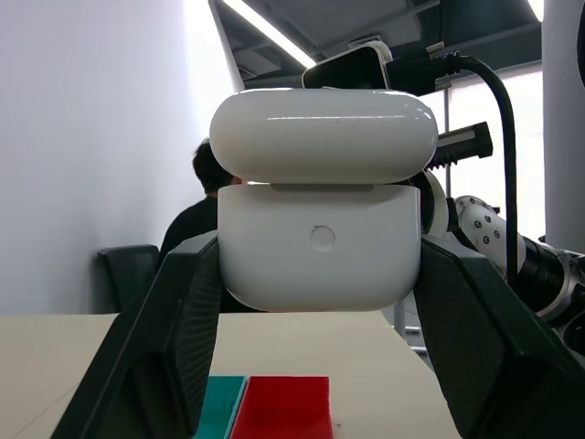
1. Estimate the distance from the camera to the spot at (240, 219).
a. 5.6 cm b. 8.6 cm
b.
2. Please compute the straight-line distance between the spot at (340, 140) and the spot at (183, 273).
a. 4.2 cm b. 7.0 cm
a.
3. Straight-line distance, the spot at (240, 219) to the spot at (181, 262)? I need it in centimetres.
1.8 cm
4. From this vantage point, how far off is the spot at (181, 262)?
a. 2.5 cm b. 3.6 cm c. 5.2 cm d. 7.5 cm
d.
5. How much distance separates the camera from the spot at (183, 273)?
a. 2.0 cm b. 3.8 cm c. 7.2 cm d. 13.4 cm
c.
